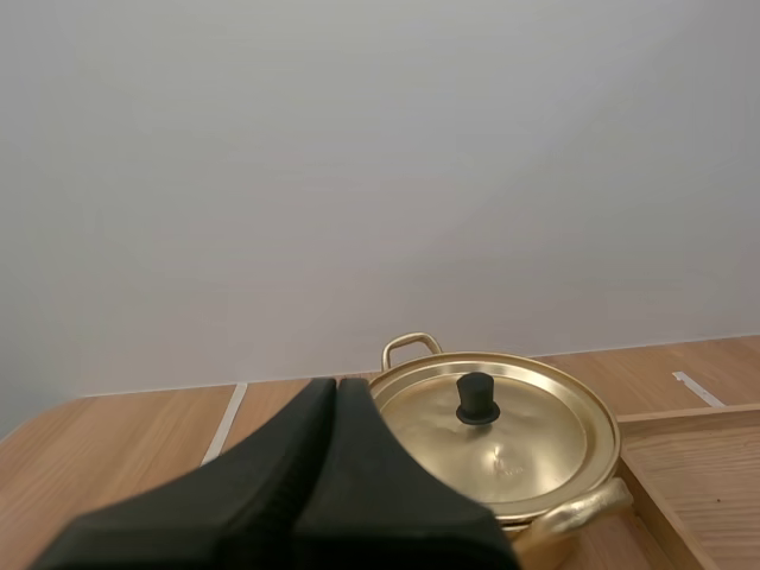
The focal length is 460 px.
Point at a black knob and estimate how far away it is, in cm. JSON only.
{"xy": [479, 410], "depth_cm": 29.0}
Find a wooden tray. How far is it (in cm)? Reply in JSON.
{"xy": [690, 466], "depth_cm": 32.9}
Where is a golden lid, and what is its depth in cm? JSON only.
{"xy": [550, 445], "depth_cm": 27.1}
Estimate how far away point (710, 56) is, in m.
0.416
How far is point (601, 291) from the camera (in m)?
0.491
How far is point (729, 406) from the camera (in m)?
0.364
